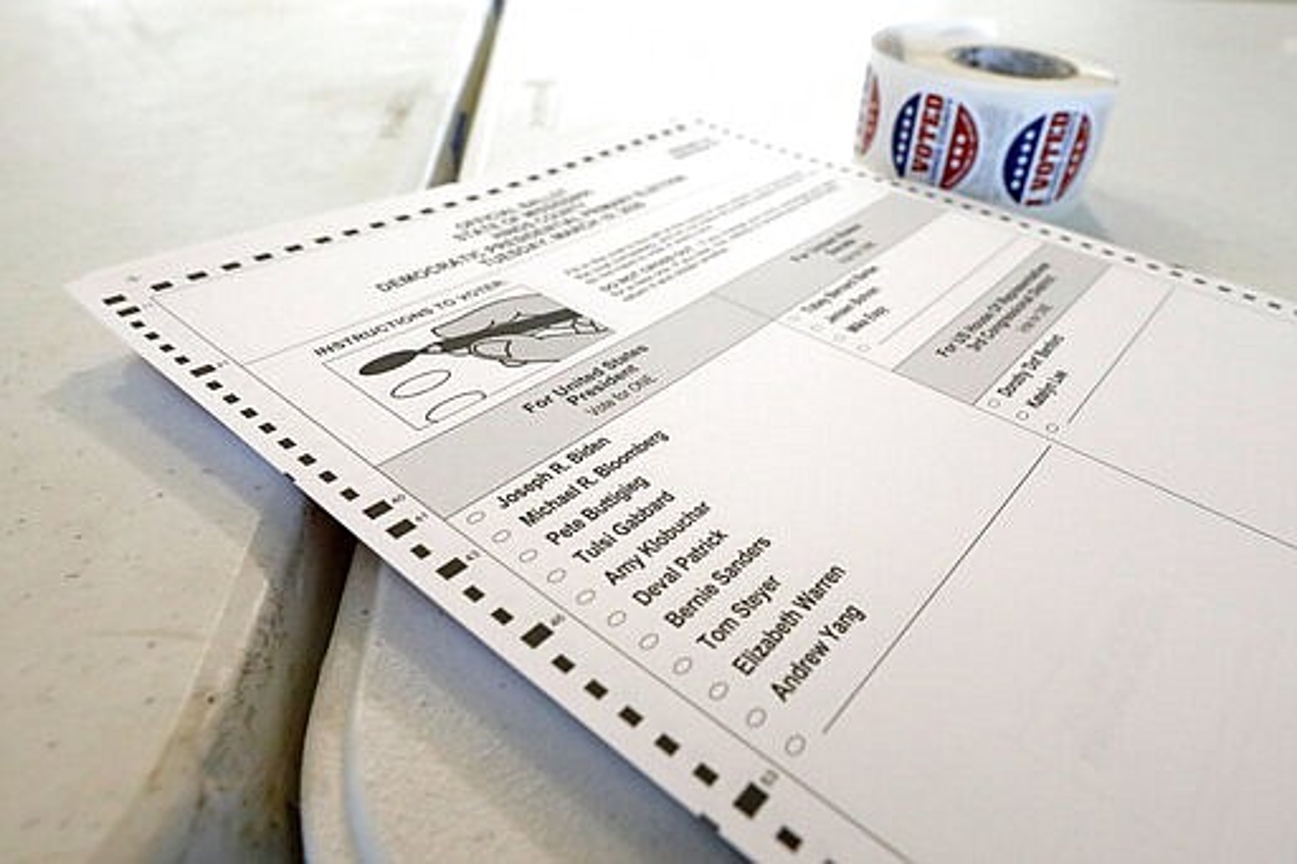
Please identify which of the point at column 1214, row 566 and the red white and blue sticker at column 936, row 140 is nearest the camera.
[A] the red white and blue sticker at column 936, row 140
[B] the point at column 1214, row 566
[B]
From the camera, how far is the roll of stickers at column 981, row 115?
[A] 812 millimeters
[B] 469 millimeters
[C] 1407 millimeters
[B]
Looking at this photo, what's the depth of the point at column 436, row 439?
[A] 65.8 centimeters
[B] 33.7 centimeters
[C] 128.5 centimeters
[B]
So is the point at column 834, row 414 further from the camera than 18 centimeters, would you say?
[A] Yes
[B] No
[A]
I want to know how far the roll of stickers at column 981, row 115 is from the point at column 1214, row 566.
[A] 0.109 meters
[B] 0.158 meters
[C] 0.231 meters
[C]
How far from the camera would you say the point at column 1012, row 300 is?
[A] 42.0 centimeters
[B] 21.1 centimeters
[A]
